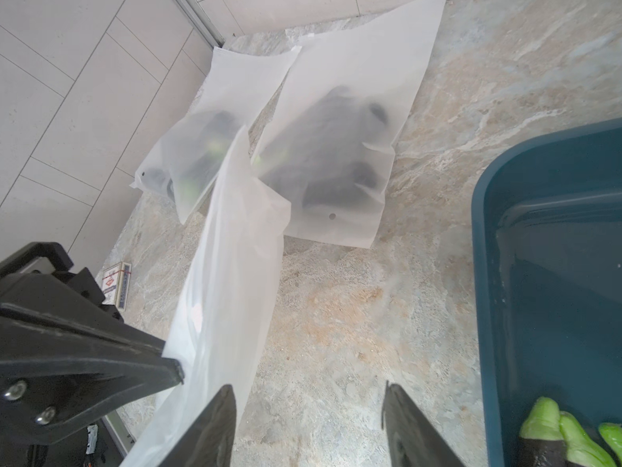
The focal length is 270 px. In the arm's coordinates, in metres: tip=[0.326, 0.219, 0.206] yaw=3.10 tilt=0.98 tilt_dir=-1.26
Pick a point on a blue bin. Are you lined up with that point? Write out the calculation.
Blue bin: at (585, 205)
Spot straight below the gripper: (404, 385)
Error right in the image ≈ 0.169 m
Error up in the image ≈ 0.133 m
Image right, in the arm's axes = (cos(yaw), sin(yaw)) = (cos(3.10), sin(3.10)) = (-0.999, 0.042)
Image up, in the arm's axes = (-sin(yaw), cos(yaw)) = (-0.042, -0.999)
Move = error right × image right + error up × image up = 0.169 × (-0.999, 0.042) + 0.133 × (-0.042, -0.999) = (-0.174, -0.126) m
Goal = tip + move = (0.326, 0.219) + (-0.174, -0.126) = (0.152, 0.093) m
Length of the move = √((-0.174)² + (-0.126)²) = 0.215 m
Lined up (within 0.02 m)? 0.215 ≥ 0.02, so no
